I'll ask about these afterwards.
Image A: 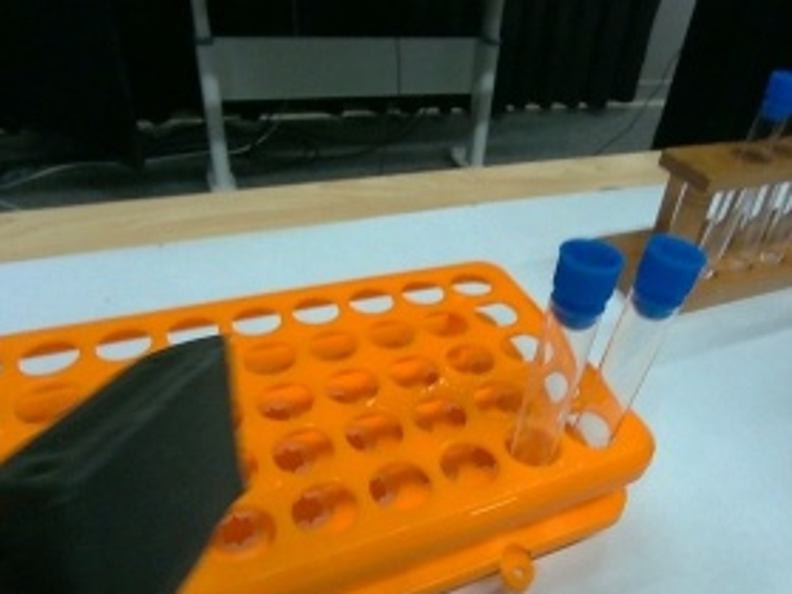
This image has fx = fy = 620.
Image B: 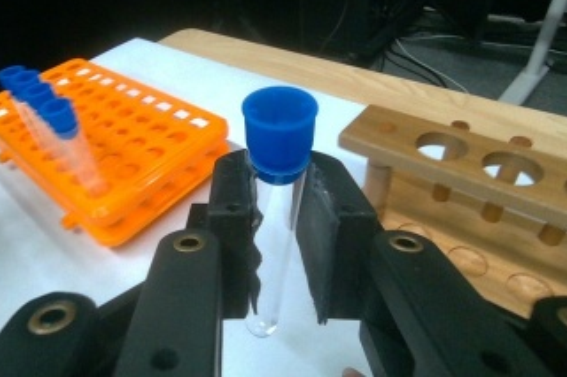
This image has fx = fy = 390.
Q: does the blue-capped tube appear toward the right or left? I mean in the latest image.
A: left
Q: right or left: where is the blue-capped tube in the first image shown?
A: right
